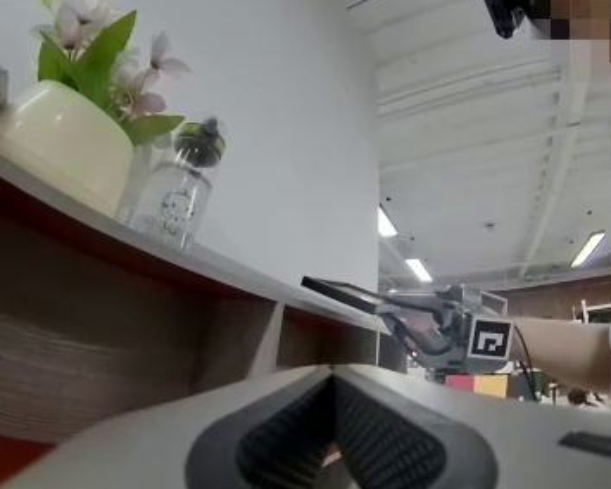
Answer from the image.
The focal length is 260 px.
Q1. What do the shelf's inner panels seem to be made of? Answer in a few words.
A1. Wood or wood-effect board

Q2. Is the spot at pixel (482,211) more in the foreground than the ceiling strip lights @ (416,270)? (Y/N)
A2. Y.

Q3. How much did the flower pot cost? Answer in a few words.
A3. Can't tell from the photo

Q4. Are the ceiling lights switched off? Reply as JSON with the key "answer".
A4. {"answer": "no"}

Q5. Am I right that the spot at pixel (392,44) is closer to the camera than the spot at pixel (90,104), or not? (Y/N)
A5. N.

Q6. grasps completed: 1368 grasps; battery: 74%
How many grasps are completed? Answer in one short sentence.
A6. 1368 grasps have been completed.

